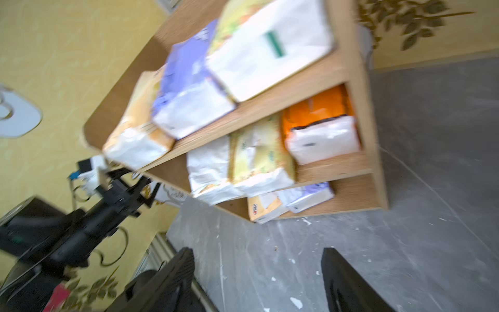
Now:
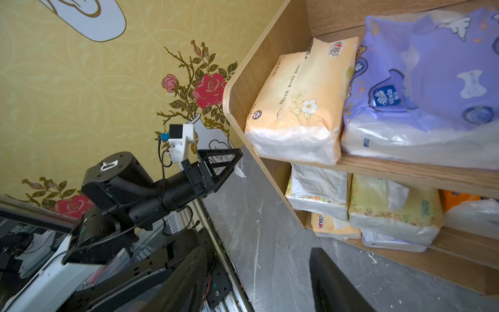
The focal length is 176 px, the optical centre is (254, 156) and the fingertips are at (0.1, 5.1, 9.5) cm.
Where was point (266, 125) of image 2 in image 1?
[111, 143]
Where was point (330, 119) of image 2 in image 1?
[135, 121]
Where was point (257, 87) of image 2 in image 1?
[117, 120]
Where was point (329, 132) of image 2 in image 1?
[134, 130]
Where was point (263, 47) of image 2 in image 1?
[115, 90]
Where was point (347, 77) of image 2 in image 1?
[155, 89]
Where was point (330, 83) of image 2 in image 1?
[143, 97]
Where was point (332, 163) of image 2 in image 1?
[164, 149]
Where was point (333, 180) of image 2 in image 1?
[219, 166]
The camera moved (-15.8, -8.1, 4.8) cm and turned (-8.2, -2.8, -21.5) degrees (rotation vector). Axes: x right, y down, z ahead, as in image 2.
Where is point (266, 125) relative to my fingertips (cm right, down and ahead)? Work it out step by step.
In image 1: (111, 143)
Lens distortion: small
Corrected for the turn = (111, 143) rotated by (8.2, 2.8, 21.5) degrees = (138, 68)
Disparity in x = 138 - 266 = -128 px
Pixels from centre = 138 - 254 = -116 px
Depth = (focal length · move right - pixels from centre · move ahead) / disparity = (176 · (-15.8) - (-116) · 4.8) / (-128) = (-2780.8 - (-556.8)) / (-128) = -2224 / (-128) = 17.4 cm
Right of the camera ≈ 1.2 cm
Down from the camera ≈ -2.8 cm
From the fingertips = (right, down, depth) - fingertips = (1.2, -2.8, 17.4) - (0.1, 5.1, 9.5) = (1.1, -7.9, 7.9) cm
Between the fingers? no
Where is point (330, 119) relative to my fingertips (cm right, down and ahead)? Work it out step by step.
In image 1: (135, 121)
Lens distortion: small
Corrected for the turn = (135, 121) rotated by (8.2, 2.8, 21.5) degrees = (167, 54)
Disparity in x = 167 - 330 = -163 px
Pixels from centre = 167 - 254 = -87 px
Depth = (focal length · move right - pixels from centre · move ahead) / disparity = (176 · (-15.8) - (-87) · 4.8) / (-163) = (-2780.8 - (-417.6)) / (-163) = -2363.2 / (-163) = 14.5 cm
Right of the camera ≈ 6.3 cm
Down from the camera ≈ -2.9 cm
From the fingertips = (right, down, depth) - fingertips = (6.3, -2.9, 14.5) - (0.1, 5.1, 9.5) = (6.2, -8.0, 5.0) cm
Between the fingers? no
